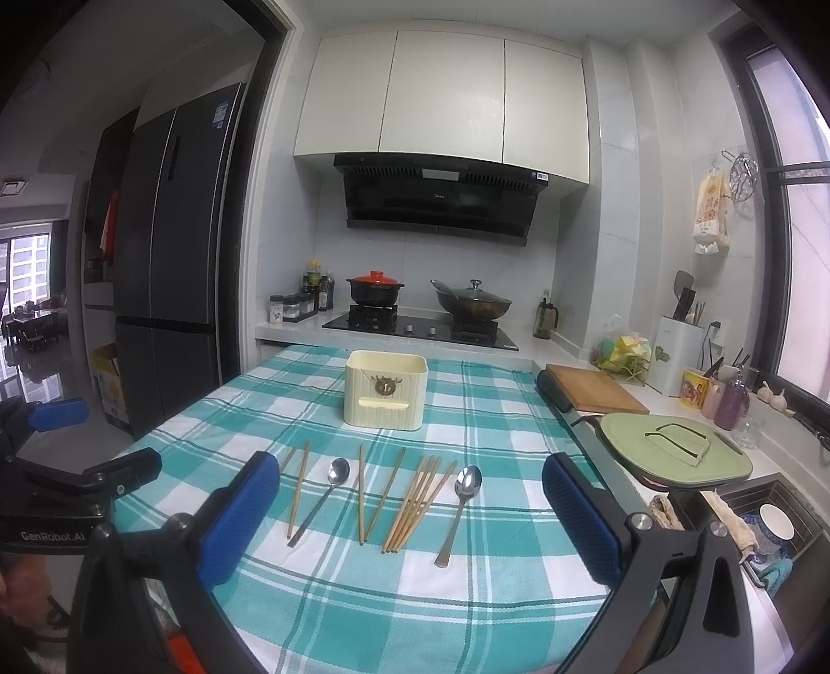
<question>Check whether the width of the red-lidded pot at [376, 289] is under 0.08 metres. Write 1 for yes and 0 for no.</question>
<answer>0</answer>
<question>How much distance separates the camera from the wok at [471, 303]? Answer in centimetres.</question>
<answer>The camera is 115.3 centimetres from the wok at [471, 303].</answer>
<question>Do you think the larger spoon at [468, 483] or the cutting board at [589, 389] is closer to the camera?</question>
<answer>The larger spoon, I think.</answer>
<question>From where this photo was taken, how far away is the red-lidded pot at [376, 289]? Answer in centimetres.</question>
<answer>Depth: 123.5 centimetres.</answer>
